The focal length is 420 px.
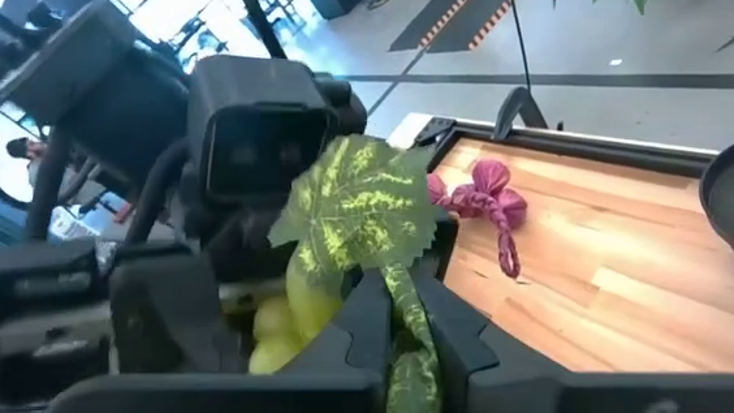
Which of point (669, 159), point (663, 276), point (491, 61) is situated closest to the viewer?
point (663, 276)

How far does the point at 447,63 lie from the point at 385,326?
117.40 inches

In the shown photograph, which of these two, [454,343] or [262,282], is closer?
[454,343]

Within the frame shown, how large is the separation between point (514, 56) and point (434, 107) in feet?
1.74

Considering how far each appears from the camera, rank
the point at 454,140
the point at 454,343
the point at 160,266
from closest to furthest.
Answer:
the point at 454,343
the point at 160,266
the point at 454,140

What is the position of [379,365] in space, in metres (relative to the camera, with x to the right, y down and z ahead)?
(0.002, 0.023, 0.060)

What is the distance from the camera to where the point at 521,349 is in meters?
0.07

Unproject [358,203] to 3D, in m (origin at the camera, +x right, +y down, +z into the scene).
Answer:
(-0.002, -0.001, 0.116)

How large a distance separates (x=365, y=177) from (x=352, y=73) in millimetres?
3758

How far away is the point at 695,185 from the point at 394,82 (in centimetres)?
281.7

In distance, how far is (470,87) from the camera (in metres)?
2.48

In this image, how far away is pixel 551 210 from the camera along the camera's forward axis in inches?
20.99

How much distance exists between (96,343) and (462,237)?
19.63 inches

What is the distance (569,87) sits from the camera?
2.03 meters

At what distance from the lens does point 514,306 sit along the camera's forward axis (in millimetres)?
479

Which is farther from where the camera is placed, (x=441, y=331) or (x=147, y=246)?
(x=147, y=246)

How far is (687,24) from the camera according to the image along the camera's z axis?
183.9 cm

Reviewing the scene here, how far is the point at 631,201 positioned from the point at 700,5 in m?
2.01

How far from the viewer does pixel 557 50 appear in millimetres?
2266

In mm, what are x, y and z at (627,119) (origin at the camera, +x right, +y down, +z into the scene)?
(1053, -352, 1709)

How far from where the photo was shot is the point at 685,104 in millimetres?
1598

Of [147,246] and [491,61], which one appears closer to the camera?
[147,246]

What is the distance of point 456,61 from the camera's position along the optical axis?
2782 millimetres
